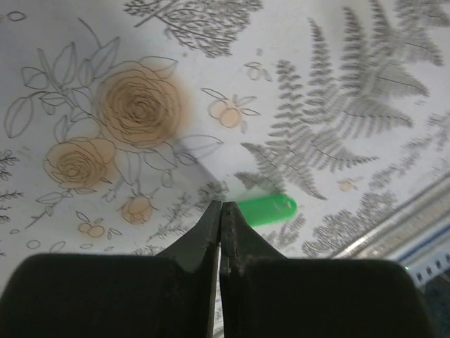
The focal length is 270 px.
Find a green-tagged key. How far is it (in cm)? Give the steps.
Pixel: (274, 208)
Endpoints: (265, 197), (270, 222)
Size in the image = √((270 - 265)² + (222 - 197)²) = 25 px
Actual size ≈ 1.6 cm
Depth = focal length × actual size / size in the image = 270 × 1.6 / 25 = 17.3 cm
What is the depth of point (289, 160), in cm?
16.3
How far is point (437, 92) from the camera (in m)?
0.167
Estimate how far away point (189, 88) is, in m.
0.127
